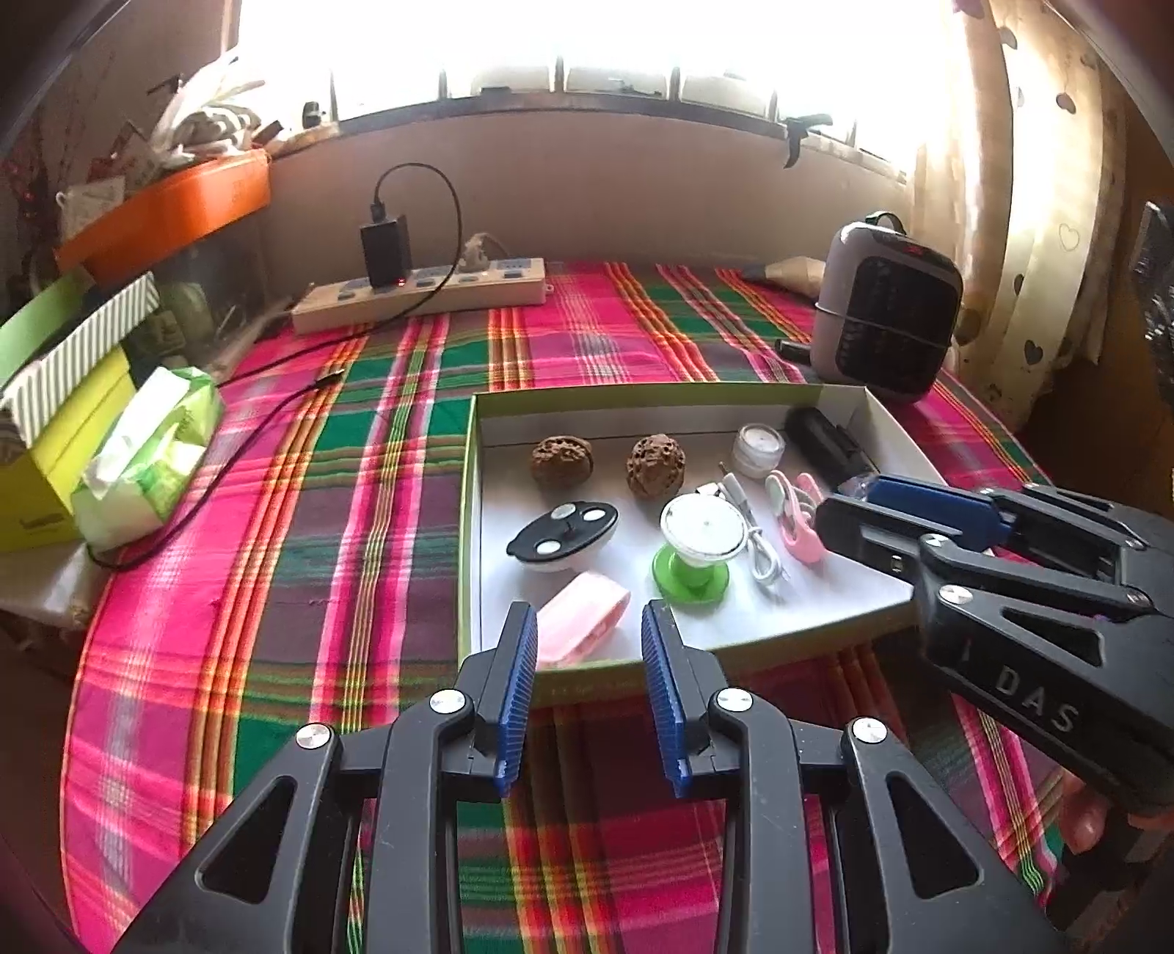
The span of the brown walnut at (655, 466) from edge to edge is 2.7 cm.
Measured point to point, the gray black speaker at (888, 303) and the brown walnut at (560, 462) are 26.0 cm apart.
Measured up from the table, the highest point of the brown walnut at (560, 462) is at 2.6 cm.
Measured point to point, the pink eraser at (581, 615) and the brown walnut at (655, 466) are 8.0 cm apart.
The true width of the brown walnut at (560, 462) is 2.9 cm.
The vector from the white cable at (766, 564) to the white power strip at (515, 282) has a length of 31.9 cm.
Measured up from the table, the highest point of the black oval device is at 2.6 cm.
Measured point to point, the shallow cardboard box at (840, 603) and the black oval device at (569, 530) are 12.6 cm apart.
